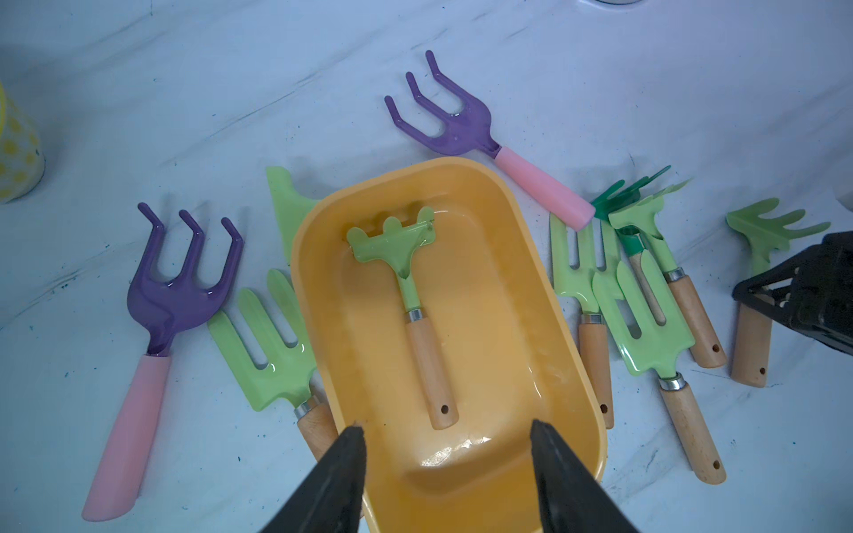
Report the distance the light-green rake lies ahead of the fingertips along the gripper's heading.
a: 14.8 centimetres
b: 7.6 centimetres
a
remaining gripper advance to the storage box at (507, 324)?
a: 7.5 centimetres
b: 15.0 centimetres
b
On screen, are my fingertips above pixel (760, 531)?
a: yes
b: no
a
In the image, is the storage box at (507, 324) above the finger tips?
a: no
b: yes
b
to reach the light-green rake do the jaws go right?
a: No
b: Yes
a
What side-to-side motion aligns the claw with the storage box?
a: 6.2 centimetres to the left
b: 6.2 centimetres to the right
b
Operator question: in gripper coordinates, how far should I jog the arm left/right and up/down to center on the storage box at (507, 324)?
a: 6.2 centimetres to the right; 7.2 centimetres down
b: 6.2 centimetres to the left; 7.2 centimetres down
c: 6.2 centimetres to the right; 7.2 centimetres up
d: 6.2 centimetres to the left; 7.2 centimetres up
a
